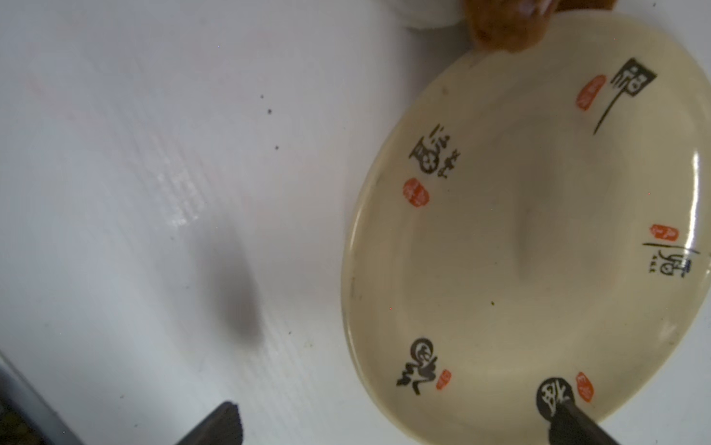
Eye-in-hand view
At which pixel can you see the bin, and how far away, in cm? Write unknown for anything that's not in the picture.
unknown
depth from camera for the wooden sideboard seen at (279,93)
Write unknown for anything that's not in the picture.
unknown
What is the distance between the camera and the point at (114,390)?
approx. 11.2 centimetres
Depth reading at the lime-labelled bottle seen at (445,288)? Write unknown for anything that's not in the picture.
unknown
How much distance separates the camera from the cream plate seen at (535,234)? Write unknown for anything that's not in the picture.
approx. 11.4 centimetres
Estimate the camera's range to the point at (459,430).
approx. 12.1 centimetres
